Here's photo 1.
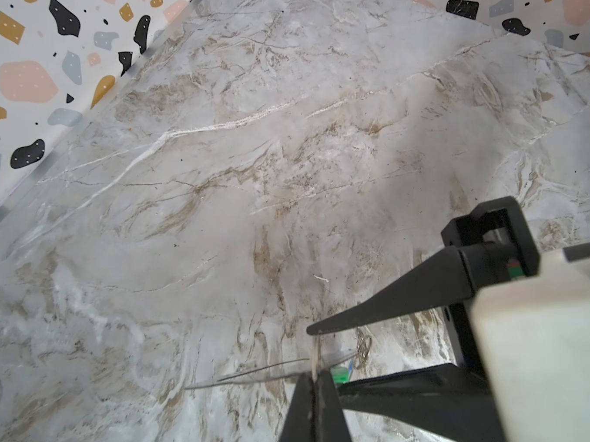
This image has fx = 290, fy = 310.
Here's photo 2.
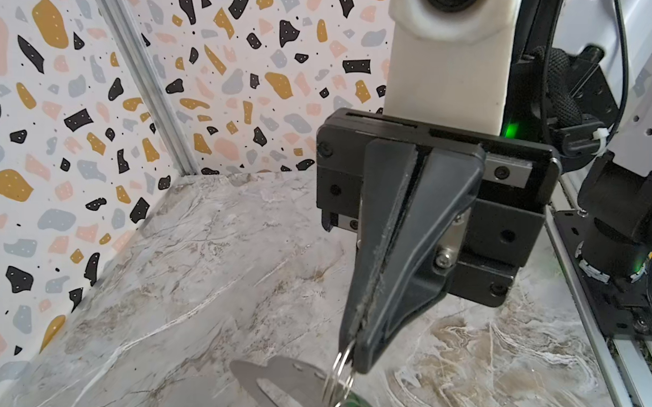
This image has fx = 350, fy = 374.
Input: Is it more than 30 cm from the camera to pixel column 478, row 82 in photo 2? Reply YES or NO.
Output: NO
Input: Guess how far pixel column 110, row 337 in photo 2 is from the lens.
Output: 49.7 cm
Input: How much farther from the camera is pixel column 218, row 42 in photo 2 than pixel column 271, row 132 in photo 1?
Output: 28.4 cm
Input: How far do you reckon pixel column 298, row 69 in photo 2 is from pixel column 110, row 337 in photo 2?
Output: 53.6 cm
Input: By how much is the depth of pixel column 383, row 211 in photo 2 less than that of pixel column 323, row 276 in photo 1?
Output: 21.7 cm
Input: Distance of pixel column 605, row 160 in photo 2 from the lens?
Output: 37.5 cm
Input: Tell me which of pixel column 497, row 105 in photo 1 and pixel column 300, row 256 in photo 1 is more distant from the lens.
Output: Pixel column 497, row 105 in photo 1
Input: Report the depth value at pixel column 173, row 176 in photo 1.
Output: 40.2 cm
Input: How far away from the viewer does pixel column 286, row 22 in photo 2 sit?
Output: 66.1 cm
